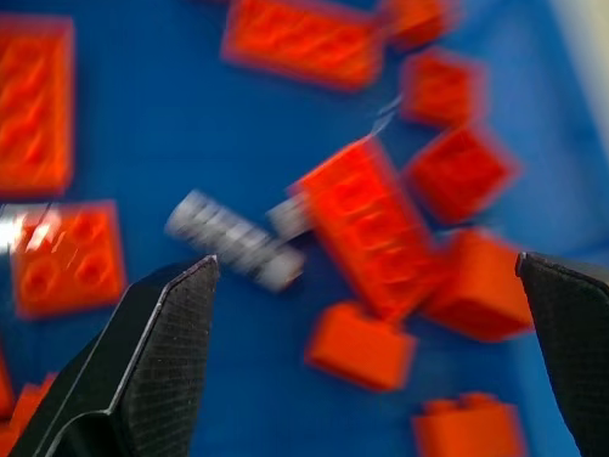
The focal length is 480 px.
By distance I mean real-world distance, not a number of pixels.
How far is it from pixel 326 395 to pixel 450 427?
0.042 meters

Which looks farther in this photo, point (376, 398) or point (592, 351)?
point (376, 398)

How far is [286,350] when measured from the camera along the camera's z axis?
0.523 ft

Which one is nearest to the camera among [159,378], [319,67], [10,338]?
[159,378]

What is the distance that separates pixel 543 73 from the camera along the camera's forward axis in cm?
23.2

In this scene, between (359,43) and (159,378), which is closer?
(159,378)

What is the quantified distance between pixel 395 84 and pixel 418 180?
0.049 m

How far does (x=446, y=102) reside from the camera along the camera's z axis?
211 millimetres

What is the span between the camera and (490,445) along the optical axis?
0.157m

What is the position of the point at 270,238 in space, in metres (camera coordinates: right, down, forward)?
(-0.012, 0.004, 0.171)

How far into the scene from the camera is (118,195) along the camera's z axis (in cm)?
16.2

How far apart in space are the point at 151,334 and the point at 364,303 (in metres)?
0.110

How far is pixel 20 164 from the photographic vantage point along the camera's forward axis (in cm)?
15.1

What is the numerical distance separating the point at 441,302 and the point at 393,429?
0.153ft

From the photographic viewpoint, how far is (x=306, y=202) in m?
0.167

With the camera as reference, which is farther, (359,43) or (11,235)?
(359,43)

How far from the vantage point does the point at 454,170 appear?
188mm

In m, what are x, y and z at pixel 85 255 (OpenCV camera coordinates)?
(-0.067, 0.008, 0.146)

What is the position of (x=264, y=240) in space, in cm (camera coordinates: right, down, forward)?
(-1.4, 0.4, 16.8)

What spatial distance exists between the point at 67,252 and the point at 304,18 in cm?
13.5

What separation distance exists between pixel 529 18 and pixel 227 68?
158mm

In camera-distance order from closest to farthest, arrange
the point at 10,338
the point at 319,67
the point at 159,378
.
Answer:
the point at 159,378 → the point at 10,338 → the point at 319,67

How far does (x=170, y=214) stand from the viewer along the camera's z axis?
0.537ft
